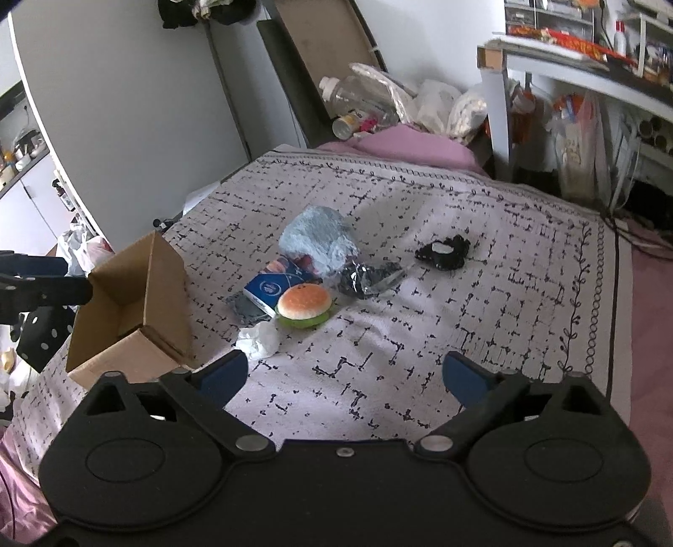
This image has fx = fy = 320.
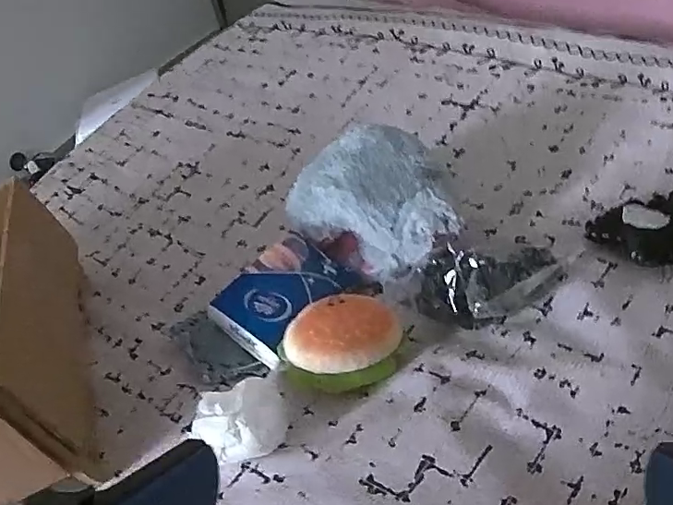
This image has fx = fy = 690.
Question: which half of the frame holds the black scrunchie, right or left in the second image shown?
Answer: right

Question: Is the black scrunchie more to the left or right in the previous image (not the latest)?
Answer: right

